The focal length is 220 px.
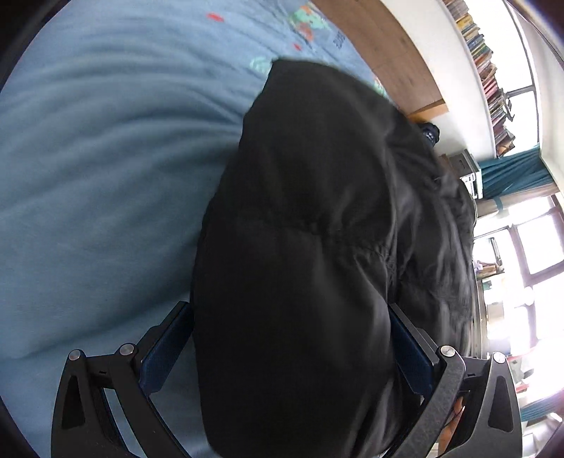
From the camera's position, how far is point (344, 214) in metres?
0.096

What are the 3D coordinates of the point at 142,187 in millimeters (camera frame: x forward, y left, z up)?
(119, 96, 35)

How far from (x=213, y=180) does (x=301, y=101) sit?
0.303 ft

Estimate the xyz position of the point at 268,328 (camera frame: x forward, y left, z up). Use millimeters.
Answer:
(82, 7, -36)

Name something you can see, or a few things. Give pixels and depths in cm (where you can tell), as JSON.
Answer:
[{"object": "big black padded jacket", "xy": [309, 226], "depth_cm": 9.3}, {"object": "wooden headboard", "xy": [388, 52]}, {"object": "light blue blanket", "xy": [98, 183]}]

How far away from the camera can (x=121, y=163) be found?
4.30 inches

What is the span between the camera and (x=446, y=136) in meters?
1.342

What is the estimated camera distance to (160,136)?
0.134m

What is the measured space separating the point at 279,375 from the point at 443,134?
2.096 metres

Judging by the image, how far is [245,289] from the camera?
8.8cm

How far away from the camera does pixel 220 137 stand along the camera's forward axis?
0.176 m

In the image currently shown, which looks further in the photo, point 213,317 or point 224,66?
point 224,66

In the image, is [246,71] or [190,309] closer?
[190,309]

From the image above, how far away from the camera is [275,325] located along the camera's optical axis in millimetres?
82

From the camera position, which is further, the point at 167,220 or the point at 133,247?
the point at 167,220

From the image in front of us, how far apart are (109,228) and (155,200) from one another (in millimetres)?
39

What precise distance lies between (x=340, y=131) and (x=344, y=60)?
107.9 cm

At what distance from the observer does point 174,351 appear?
8.2 centimetres
